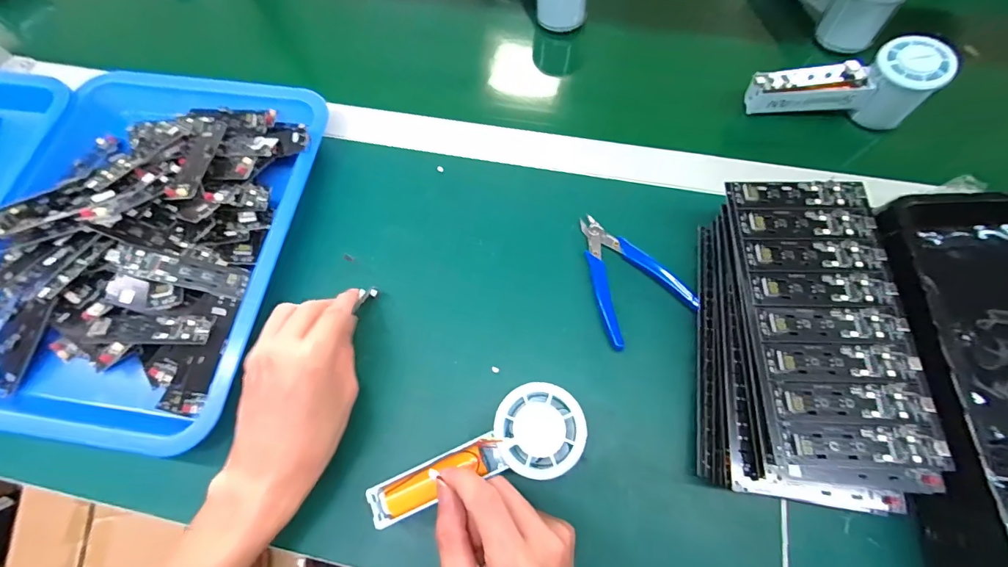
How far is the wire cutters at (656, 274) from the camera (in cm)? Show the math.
Endpoints: (581, 219), (698, 309)
Physical size ≈ 12.4 cm
Size in the image = √((698 - 581)² + (309 - 219)²) = 148 px
Focal length ≈ 430 px
Depth = focal length · physical size / size in the image = 430 · 12.4 / 148 = 36.0 cm
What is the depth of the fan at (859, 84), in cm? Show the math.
Endpoints: (745, 112), (959, 59)
Physical size ≈ 20.9 cm
Size in the image = √((959 - 745)² + (112 - 59)²) = 220 px
Depth = focal length · physical size / size in the image = 430 · 20.9 / 220 = 40.9 cm
